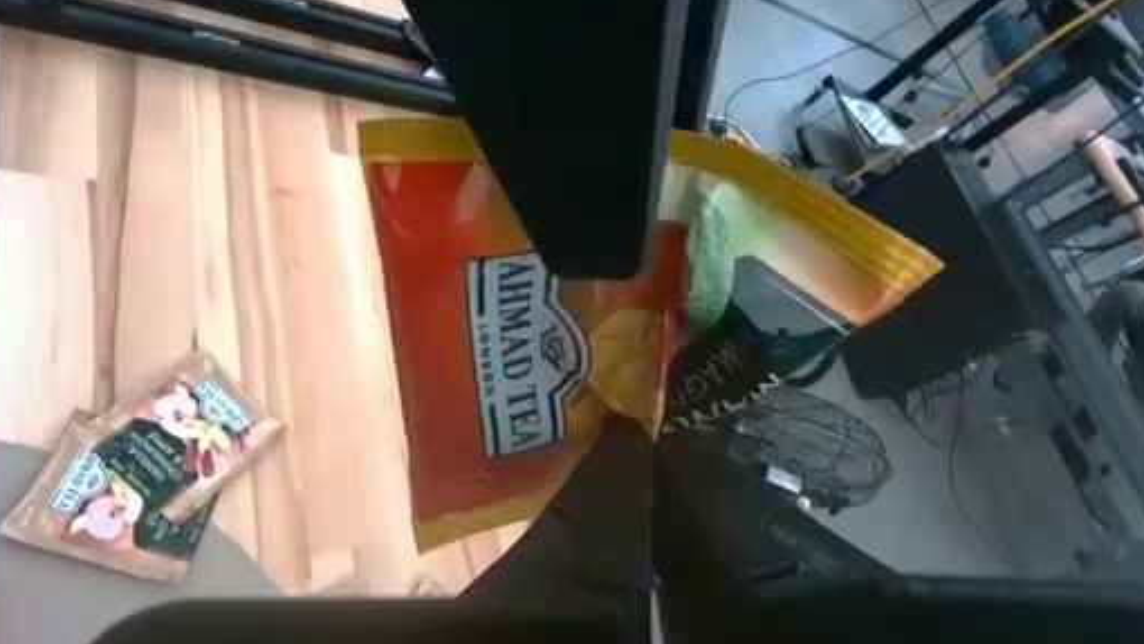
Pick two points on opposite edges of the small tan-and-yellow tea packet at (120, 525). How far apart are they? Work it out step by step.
Physical span ≈ 7.8 cm
Opposite edges: (40, 472), (188, 570)
Span in the image = sqrt((188 - 40)^2 + (570 - 472)^2) = 178 px
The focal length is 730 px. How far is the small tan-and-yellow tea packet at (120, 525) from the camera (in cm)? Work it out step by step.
Depth = focal length * physical span / span in the image = 730 * 7.8 / 178 = 32.0 cm
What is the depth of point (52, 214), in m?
0.38
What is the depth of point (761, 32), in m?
3.14
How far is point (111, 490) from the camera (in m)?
0.34
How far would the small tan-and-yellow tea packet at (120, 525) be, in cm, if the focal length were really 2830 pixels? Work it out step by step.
Depth = focal length * physical span / span in the image = 2830 * 7.8 / 178 = 124.0 cm
